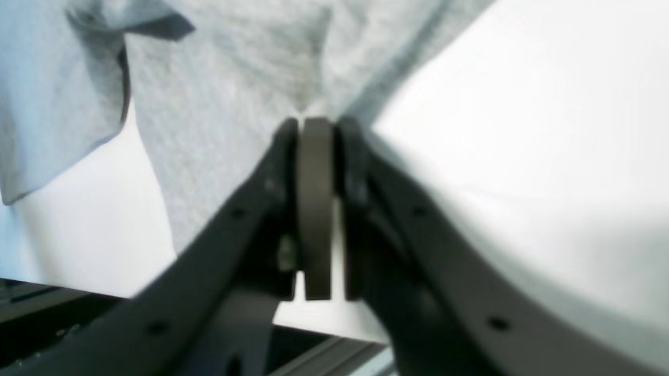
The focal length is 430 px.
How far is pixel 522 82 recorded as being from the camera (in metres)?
0.080

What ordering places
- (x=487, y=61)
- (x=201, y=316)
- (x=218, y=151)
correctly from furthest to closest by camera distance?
(x=218, y=151), (x=487, y=61), (x=201, y=316)

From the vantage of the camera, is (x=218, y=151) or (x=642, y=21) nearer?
(x=642, y=21)

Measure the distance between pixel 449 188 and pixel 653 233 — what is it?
0.120 ft

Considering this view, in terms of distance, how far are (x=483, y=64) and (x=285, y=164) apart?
0.046 meters

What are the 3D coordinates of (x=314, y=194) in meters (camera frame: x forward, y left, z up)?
(0.090, 0.004, -0.001)

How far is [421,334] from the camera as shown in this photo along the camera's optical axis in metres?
0.072

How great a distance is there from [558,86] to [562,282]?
37mm

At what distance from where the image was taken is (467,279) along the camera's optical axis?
6.6 centimetres

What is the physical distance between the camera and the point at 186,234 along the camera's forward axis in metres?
0.187

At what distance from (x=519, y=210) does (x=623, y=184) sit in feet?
0.061

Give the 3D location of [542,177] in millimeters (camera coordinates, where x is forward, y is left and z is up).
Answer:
(82, -39, 2)

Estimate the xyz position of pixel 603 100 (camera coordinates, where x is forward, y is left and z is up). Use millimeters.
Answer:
(72, -45, 15)

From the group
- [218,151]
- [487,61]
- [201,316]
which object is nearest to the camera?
[201,316]

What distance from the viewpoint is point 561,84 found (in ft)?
0.248

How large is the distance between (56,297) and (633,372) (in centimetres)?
172.1

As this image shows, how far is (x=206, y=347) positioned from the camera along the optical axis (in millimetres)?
61

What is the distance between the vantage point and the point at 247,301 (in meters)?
0.076

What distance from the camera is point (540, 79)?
0.255ft

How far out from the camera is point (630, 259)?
75 millimetres

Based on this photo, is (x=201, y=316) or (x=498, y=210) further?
(x=498, y=210)

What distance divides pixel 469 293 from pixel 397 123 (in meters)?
0.047
